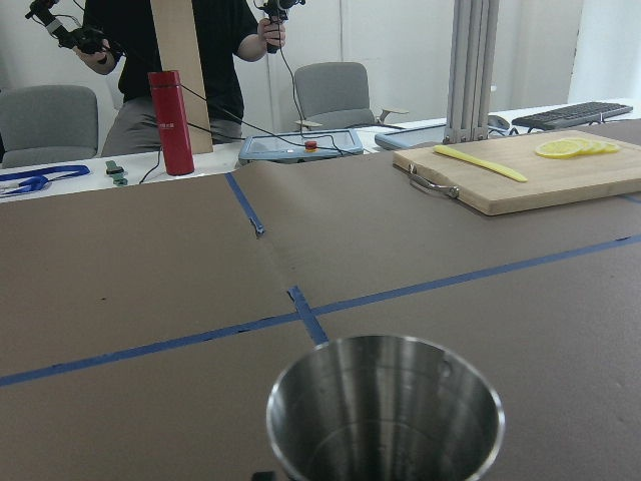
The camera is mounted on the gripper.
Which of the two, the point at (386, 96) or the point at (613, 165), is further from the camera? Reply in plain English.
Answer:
The point at (386, 96) sits farther back.
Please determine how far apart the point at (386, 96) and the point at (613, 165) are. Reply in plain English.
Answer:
approx 2335 millimeters
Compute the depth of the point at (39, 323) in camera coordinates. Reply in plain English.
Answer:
Estimated at 346 millimeters.
